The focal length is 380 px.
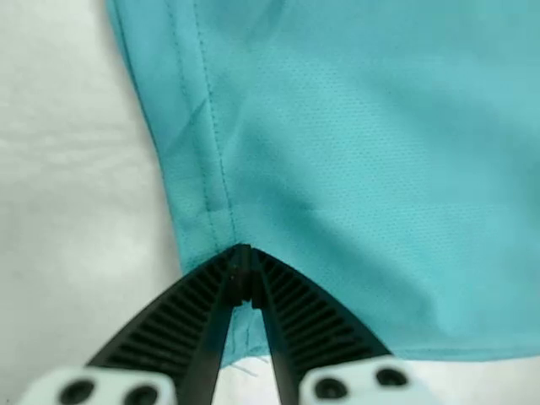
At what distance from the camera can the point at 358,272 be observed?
0.449 ft

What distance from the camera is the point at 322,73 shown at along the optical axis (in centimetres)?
11.6

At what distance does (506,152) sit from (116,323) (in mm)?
155

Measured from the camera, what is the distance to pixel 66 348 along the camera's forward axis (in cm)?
15.6

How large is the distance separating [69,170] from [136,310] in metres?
0.059

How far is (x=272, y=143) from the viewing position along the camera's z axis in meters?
0.121

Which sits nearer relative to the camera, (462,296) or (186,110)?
(186,110)

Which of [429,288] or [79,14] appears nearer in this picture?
[79,14]

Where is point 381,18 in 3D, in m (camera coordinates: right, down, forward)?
(0.033, -0.054, 0.112)

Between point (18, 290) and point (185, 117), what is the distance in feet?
0.319

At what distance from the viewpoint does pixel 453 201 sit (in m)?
0.131

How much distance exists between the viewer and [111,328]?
0.502 ft

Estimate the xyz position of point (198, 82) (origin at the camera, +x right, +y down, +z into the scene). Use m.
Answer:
(-0.022, -0.037, 0.116)

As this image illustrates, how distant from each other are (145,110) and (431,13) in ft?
0.298

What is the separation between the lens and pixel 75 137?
0.128 m

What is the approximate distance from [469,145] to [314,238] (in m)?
0.059

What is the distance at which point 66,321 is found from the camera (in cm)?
15.2

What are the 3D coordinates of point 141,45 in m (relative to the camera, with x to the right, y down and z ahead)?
(-0.038, -0.046, 0.112)

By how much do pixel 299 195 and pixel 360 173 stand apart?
0.022 m

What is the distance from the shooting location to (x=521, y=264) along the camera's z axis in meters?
0.138
